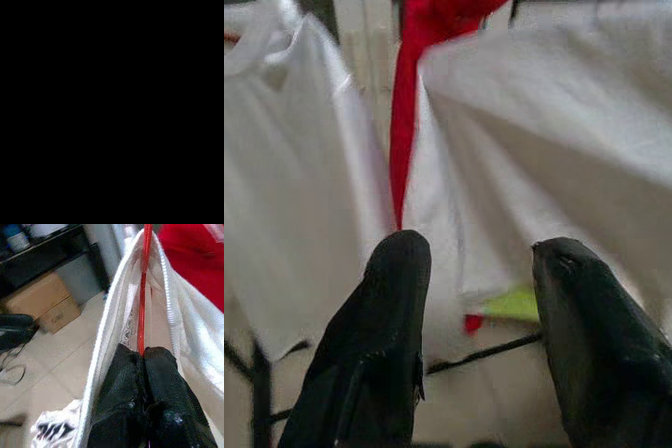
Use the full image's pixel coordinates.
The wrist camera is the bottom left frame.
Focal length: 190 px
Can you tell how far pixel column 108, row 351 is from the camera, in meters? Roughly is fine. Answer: 0.07 m
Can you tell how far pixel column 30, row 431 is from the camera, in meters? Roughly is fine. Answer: 1.01 m
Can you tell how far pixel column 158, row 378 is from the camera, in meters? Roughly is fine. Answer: 0.06 m
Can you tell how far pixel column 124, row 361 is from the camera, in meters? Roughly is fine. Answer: 0.07 m
